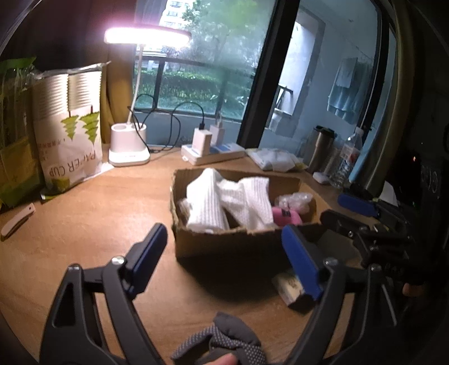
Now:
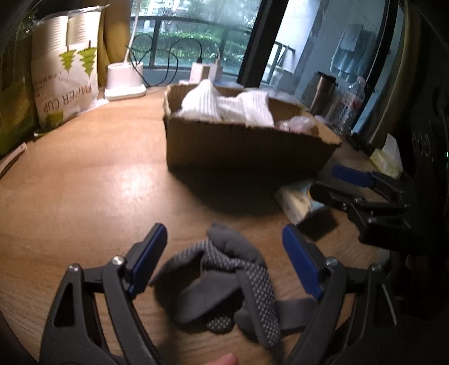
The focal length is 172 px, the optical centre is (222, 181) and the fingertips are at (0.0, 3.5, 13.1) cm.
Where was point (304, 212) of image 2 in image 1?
[295, 296]
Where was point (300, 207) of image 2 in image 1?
[292, 292]
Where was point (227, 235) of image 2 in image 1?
[230, 323]
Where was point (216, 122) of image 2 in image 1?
[220, 233]
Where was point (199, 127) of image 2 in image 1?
[205, 237]
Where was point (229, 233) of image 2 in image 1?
[231, 321]
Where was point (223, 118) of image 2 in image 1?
[226, 212]
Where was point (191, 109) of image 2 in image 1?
[197, 219]
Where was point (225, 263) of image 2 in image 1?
[228, 344]
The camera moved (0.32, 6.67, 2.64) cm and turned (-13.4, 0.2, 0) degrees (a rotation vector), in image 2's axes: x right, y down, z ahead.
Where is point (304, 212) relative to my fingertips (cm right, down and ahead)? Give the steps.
Same point in image 1: (295, 296)
Lens distortion: too large to triangulate
Depth by eye ~ 16.3 cm
Right of the camera ~ 8.5 cm
Down from the camera ~ 3.2 cm
Offset = (right, down, depth) - fingertips = (8.5, 3.2, 16.3) - (0.0, 3.5, 13.1) = (8.5, -0.3, 3.2) cm
Would the fingertips close on that exact spot? no
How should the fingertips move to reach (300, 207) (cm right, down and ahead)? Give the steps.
Same point in image 1: (292, 292)
Lens distortion: too large to triangulate
Depth by eye ~ 16.7 cm
Right of the camera ~ 8.2 cm
Down from the camera ~ 2.7 cm
Offset = (right, down, depth) - fingertips = (8.2, 2.7, 16.7) - (0.0, 3.5, 13.1) = (8.2, -0.8, 3.6) cm
Would the fingertips close on that exact spot? no
